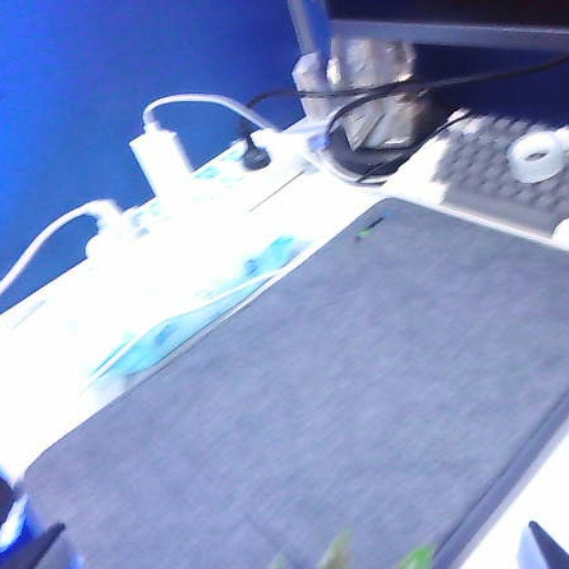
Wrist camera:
- TCP to the bag at [333, 382] along tool axis (millimetres): 271
